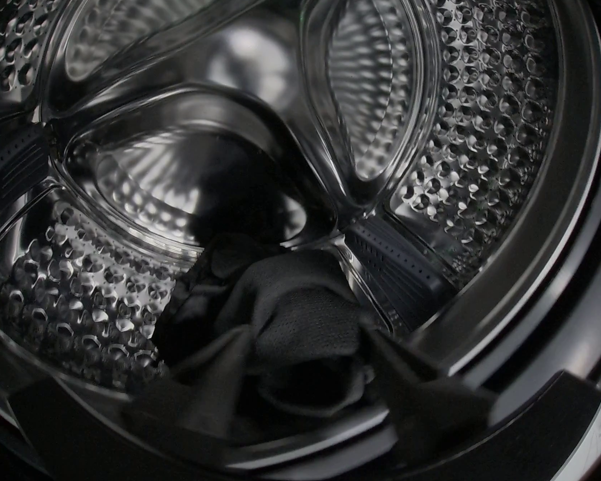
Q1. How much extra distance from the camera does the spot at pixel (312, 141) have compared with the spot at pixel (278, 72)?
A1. The spot at pixel (312, 141) sits 0.054 meters further back.

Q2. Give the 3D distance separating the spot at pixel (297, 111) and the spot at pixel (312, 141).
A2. 0.035 meters or so.

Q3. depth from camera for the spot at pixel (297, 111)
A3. The spot at pixel (297, 111) sits about 0.156 meters away.

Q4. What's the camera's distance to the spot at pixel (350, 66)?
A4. Roughly 0.142 meters.

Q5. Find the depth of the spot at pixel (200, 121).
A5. Looks like 0.141 meters.

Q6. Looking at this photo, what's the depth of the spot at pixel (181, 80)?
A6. Its depth is about 0.111 meters.

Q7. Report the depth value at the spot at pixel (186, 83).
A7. Around 0.114 meters.

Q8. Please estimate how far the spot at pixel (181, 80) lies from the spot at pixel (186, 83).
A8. About 0.006 meters, straight-line.

